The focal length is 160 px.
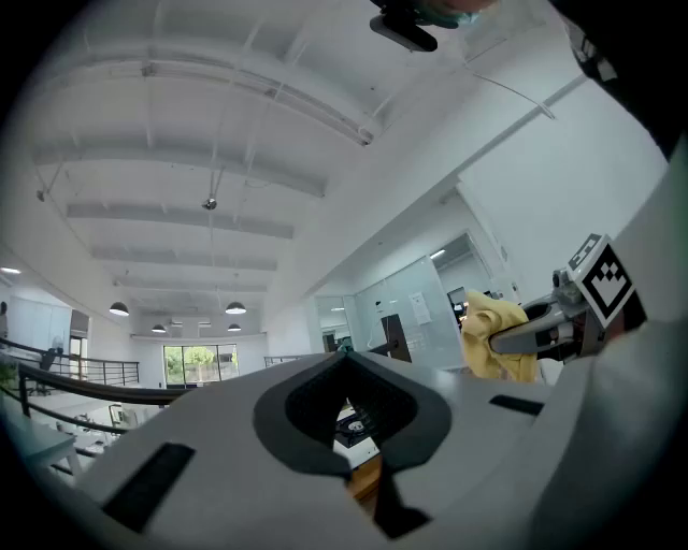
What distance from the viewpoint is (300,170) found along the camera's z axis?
2.308 metres

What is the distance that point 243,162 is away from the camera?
1882mm

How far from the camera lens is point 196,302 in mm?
4580

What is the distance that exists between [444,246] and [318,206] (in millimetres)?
2594

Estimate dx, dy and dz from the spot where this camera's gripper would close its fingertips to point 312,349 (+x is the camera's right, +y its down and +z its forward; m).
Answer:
(-0.732, 1.613, 3.269)

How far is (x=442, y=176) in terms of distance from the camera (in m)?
1.164

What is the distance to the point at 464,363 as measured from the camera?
2.440 metres

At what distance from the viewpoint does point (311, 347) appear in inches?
133.48

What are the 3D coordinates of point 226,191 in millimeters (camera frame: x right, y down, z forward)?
(-2058, -1442, 2277)

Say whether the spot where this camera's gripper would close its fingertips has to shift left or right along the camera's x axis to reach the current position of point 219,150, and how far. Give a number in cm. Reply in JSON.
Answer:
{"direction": "left", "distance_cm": 173.5}

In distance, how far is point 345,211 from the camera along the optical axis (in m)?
2.202

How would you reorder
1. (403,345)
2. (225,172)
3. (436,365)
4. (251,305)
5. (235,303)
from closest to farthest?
(403,345) < (225,172) < (436,365) < (235,303) < (251,305)

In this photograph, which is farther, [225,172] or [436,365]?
[436,365]

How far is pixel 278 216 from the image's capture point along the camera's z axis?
3.205m

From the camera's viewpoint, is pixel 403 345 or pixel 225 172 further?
pixel 225 172

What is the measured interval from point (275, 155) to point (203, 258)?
3.243m

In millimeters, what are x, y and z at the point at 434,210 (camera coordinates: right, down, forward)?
(1901, -1373, 3065)

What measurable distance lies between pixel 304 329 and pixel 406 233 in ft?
10.605

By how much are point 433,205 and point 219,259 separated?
17.348 ft

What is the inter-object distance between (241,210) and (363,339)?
434.0 centimetres

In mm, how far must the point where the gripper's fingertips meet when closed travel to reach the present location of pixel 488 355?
224

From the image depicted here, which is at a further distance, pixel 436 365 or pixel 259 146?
pixel 436 365

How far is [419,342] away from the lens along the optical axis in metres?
3.190

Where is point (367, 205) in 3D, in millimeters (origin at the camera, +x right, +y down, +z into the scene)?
(267, -837, 1874)

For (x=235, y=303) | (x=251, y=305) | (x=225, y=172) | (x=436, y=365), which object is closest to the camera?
(x=225, y=172)

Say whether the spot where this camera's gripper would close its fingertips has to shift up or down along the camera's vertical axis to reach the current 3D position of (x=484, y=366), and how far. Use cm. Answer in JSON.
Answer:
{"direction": "down", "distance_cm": 8.5}

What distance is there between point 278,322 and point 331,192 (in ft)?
13.907
